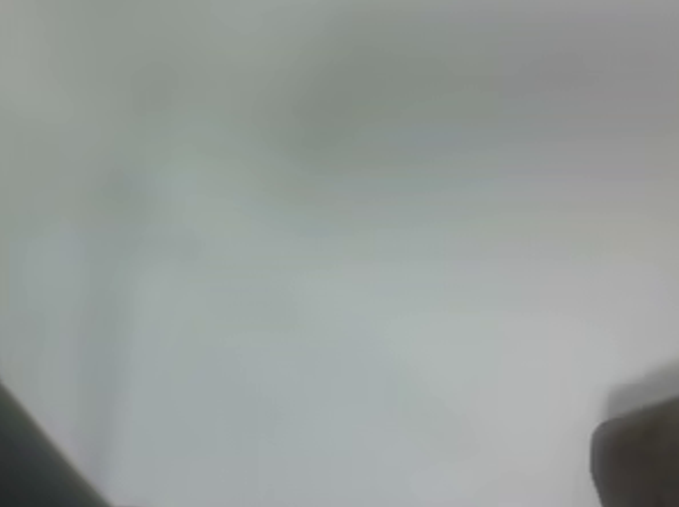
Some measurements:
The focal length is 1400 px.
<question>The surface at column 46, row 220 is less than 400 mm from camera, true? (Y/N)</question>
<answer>N.</answer>
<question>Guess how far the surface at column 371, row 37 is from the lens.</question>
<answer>480 mm.</answer>
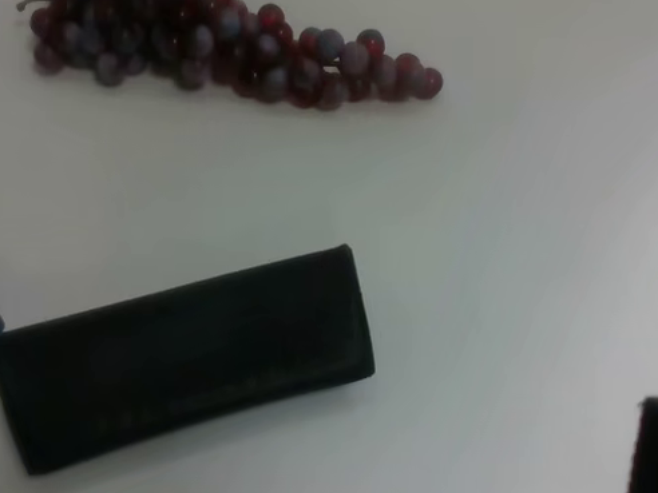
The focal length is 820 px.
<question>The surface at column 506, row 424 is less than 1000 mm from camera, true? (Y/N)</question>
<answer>Y.</answer>
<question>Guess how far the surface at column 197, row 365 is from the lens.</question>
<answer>389 mm.</answer>
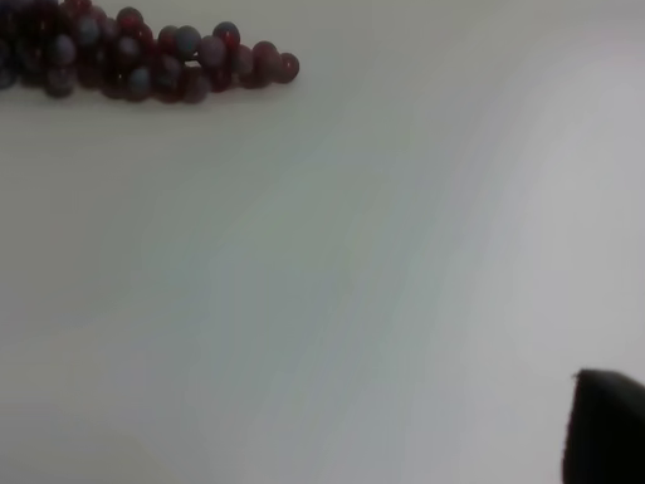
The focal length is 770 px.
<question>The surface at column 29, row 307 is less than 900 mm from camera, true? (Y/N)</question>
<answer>Y.</answer>
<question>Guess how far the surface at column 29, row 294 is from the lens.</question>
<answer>436 mm.</answer>
